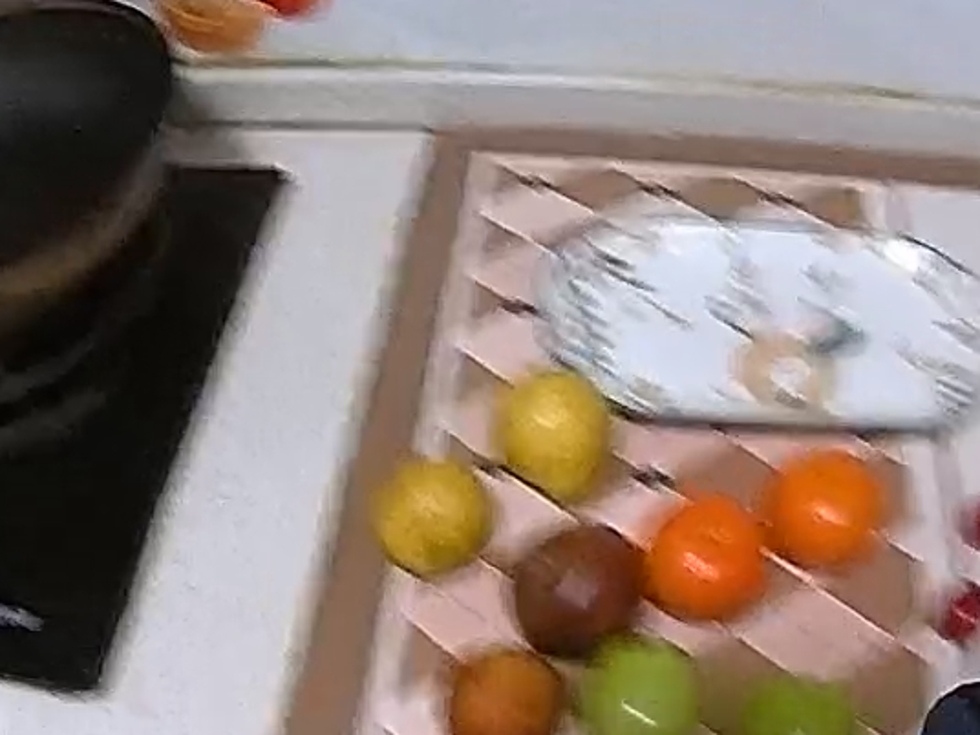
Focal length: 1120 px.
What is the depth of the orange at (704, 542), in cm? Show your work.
Real size ≈ 5.7 cm
Edge pixels: (704, 494), (704, 618)
Size in the image = 618 − 494 = 124 px
Distance from the camera = focal length × real size ÷ size in the image = 1120 × 5.7 ÷ 124 = 51.5 cm
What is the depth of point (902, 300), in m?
0.63
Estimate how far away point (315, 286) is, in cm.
68.4
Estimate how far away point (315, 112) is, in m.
0.79
